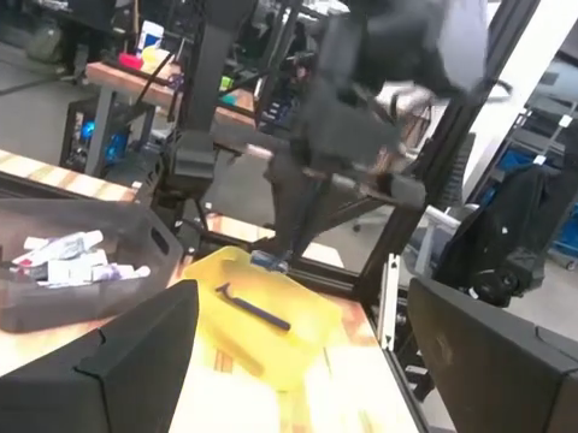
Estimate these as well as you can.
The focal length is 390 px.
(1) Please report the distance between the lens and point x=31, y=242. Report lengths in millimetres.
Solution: 452 mm
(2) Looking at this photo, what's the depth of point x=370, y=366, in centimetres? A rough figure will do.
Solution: 54 cm
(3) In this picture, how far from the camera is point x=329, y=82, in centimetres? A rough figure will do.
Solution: 31 cm
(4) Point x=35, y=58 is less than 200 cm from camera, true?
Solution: no
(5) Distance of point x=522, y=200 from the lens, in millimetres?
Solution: 1584 mm
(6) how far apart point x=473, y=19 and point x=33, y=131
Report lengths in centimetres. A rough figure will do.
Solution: 331 cm
